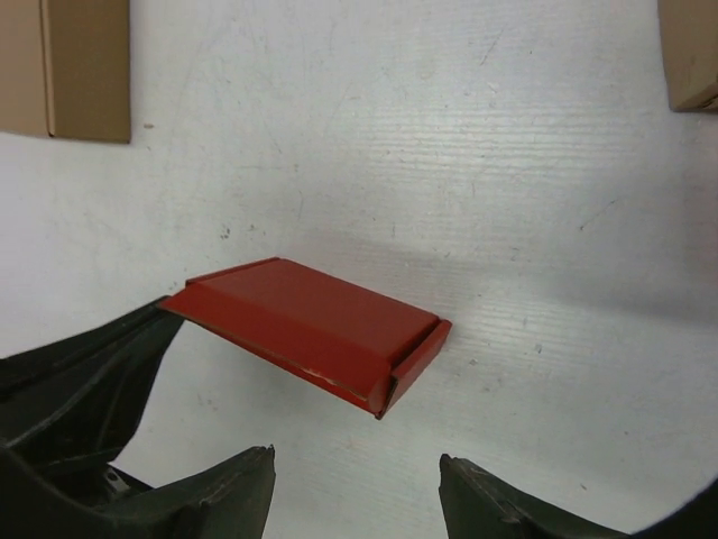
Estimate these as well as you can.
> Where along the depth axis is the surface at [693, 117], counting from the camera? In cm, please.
18.4 centimetres
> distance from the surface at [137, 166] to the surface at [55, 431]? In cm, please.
22.8 centimetres
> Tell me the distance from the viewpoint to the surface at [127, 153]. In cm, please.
35.8 centimetres
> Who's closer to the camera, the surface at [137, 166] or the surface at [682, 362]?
the surface at [682, 362]
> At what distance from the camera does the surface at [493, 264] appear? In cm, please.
23.7 centimetres
